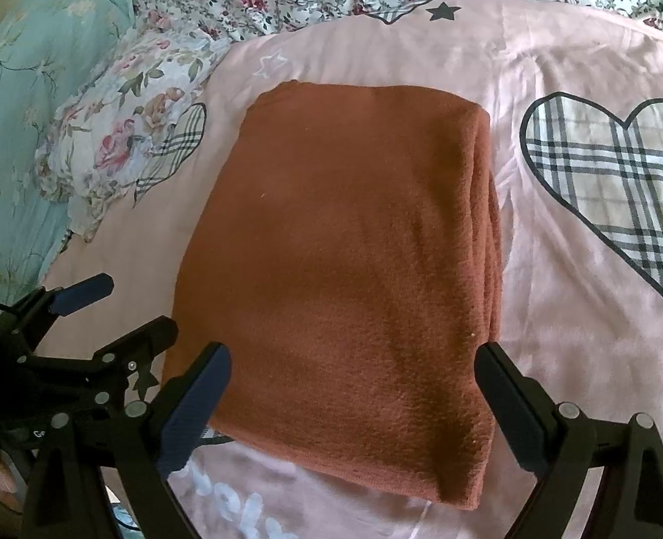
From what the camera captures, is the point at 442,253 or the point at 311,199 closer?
the point at 442,253

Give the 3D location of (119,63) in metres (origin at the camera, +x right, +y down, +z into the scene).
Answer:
(-0.414, -0.385, 0.401)

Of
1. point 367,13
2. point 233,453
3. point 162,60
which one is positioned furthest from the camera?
point 162,60

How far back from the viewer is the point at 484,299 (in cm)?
15.4

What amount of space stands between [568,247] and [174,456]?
0.228 meters

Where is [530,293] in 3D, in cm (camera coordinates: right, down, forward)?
(12.1, 1.5, 16.5)

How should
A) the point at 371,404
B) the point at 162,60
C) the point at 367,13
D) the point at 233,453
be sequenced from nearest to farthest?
the point at 371,404
the point at 233,453
the point at 367,13
the point at 162,60

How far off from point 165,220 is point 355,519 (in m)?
0.376

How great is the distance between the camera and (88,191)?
1.433ft

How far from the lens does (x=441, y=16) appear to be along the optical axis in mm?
264

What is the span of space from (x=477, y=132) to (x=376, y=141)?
0.233 ft

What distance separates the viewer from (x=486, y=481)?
0.128 meters

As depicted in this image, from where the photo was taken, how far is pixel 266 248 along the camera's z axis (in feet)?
0.681

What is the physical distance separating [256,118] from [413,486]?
1.047 ft

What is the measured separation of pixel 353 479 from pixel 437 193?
0.544 feet

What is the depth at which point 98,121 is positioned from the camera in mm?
401

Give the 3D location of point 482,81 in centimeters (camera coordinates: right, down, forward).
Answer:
(13.6, -17.4, 22.9)

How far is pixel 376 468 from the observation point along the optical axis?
136mm

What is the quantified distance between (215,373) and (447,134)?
18.9cm

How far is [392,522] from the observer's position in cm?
13.6

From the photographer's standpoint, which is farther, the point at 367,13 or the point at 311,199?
the point at 367,13

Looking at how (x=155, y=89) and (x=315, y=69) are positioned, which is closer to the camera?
(x=315, y=69)

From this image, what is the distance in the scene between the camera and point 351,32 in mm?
323
